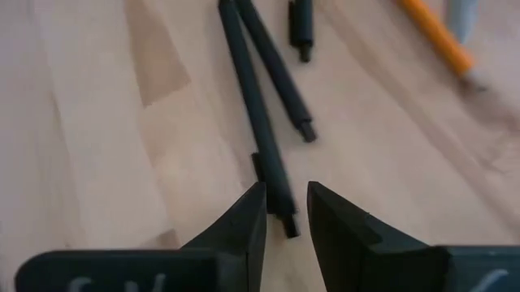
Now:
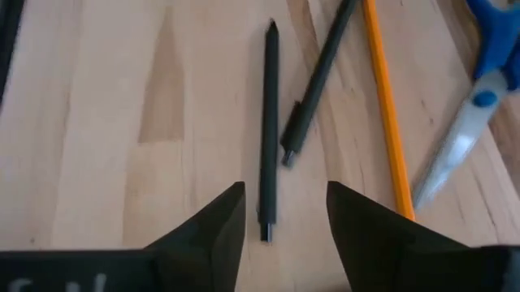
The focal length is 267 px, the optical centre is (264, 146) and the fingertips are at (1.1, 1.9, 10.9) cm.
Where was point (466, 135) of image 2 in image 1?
out of view
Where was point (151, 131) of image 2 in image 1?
[153, 89]
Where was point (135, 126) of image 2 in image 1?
[134, 92]
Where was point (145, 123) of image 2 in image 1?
[144, 85]
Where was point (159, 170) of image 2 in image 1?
[178, 122]
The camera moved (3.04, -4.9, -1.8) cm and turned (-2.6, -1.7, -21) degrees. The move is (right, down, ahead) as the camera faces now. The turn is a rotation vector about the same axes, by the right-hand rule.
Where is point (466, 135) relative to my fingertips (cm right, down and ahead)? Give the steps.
In image 1: out of view, so can't triangulate
Depth ≈ 14.5 cm
Right of the camera = (x - centre x) * depth / focal length = (466 - 264) * 14.5 / 267 = 11.0 cm
Down from the camera = (y - centre y) * depth / focal length = (135 - 146) * 14.5 / 267 = -0.6 cm
Offset = (right, down, depth) - fingertips = (11.0, -0.6, 14.5) - (1.1, 1.9, 10.9) = (9.9, -2.5, 3.6) cm
Between the fingers? no
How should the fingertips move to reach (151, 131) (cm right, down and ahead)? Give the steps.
In image 1: (153, 89)
Lens distortion: small
Without the rotation = (153, 89) rotated by (2.6, 1.7, 21) degrees = (190, 42)
Disparity in y = 42 - 131 = -89 px
Pixels from centre = 42 - 146 = -104 px
Depth = (focal length * move down - pixels from centre * move ahead) / disparity = (267 * (-4.9) - (-104) * (-1.8)) / (-89) = (-1308.3 - 187.2) / (-89) = -1495.5 / (-89) = 16.8 cm
Right of the camera = (x - centre x) * depth / focal length = (151 - 264) * 16.8 / 267 = -7.1 cm
Down from the camera = (y - centre y) * depth / focal length = (131 - 146) * 16.8 / 267 = -0.9 cm
Offset = (right, down, depth) - fingertips = (-7.1, -0.9, 16.8) - (1.1, 1.9, 10.9) = (-8.2, -2.8, 5.9) cm
Between the fingers? no
